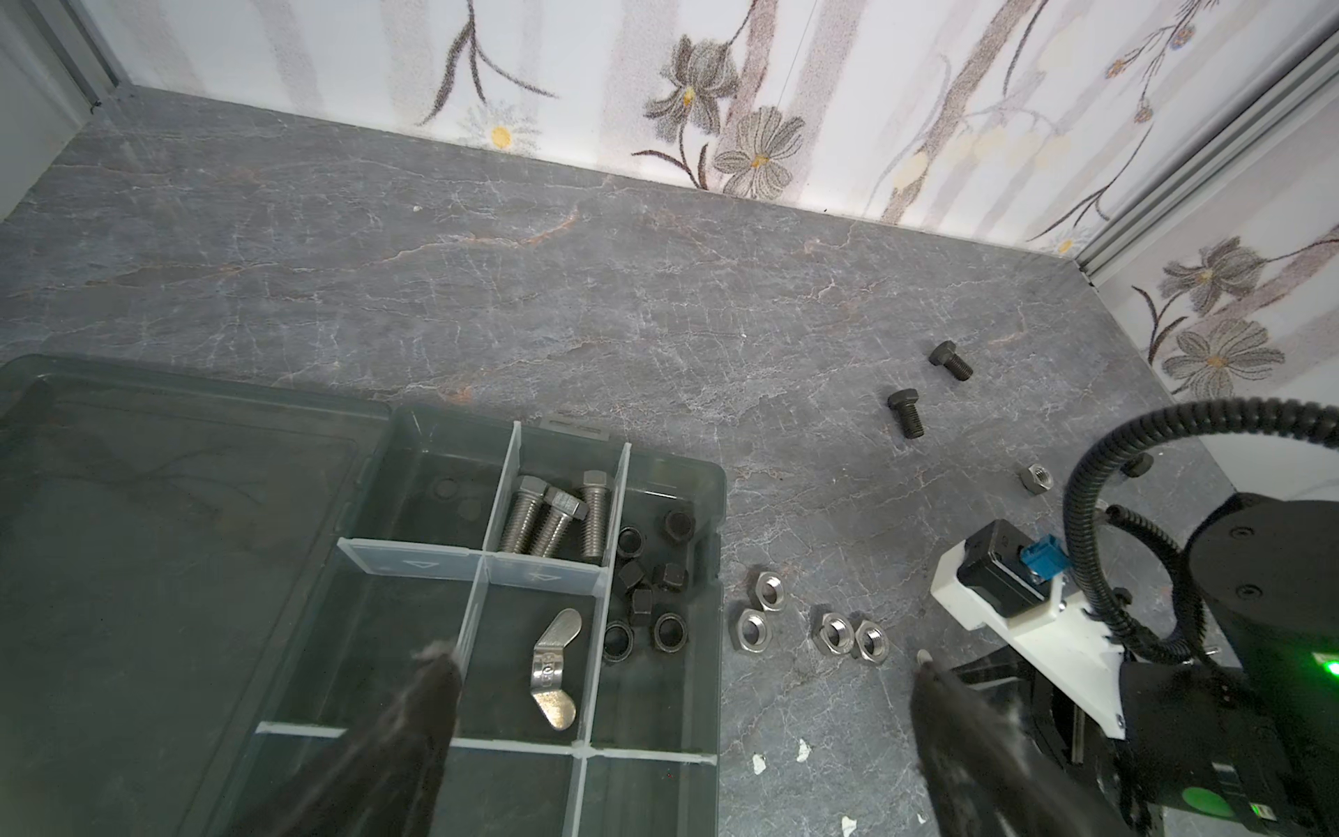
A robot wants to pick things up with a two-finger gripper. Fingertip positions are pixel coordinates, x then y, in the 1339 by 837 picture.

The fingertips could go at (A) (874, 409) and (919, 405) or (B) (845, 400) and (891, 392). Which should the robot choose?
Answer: A

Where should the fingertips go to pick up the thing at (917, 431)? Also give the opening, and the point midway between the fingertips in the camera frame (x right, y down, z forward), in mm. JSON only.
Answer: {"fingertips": [[877, 421], [929, 419]], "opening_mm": 60, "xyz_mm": [201, 6, 431]}

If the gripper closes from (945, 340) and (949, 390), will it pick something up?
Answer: Yes

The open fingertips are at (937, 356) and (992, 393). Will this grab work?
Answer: No

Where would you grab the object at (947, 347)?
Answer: [[923, 346], [976, 386]]

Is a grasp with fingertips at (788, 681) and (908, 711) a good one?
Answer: No

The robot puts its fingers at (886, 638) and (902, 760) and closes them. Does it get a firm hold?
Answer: No

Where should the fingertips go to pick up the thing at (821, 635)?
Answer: [[789, 634], [902, 658]]

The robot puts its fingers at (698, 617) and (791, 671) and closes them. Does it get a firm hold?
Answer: No

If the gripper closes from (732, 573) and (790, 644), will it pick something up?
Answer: Yes

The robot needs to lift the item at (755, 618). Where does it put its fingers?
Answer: [[746, 686], [769, 552]]

